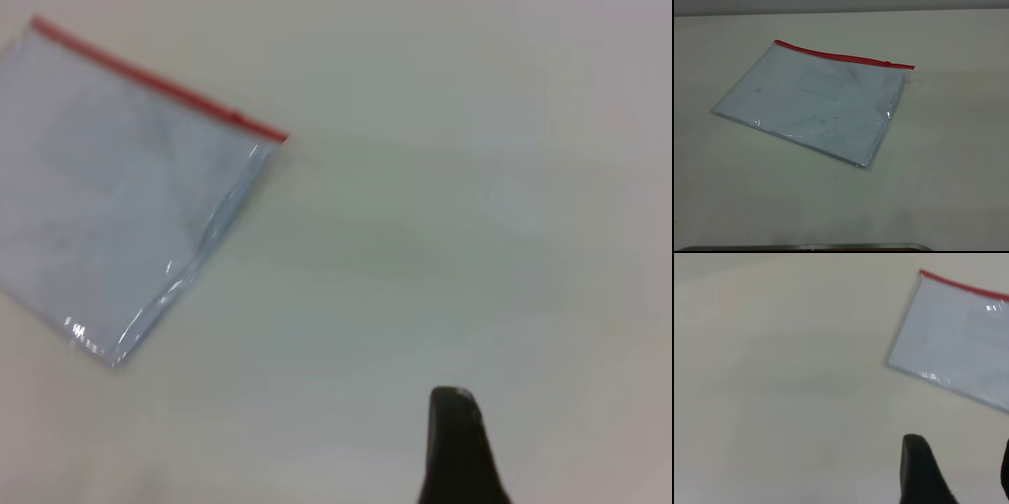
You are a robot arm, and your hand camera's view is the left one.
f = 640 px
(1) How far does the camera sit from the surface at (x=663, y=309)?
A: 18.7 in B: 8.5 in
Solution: A
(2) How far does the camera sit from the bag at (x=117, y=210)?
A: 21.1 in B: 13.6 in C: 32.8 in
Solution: A
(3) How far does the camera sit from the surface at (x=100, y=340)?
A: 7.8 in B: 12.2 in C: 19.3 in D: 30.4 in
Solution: C
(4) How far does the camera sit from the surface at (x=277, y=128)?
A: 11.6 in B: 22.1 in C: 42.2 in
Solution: B
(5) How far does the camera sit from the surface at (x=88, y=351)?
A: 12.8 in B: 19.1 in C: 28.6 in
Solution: B
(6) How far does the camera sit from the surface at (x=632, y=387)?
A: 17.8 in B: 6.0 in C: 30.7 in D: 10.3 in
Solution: A
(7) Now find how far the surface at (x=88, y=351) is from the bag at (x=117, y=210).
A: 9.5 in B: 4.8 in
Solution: B
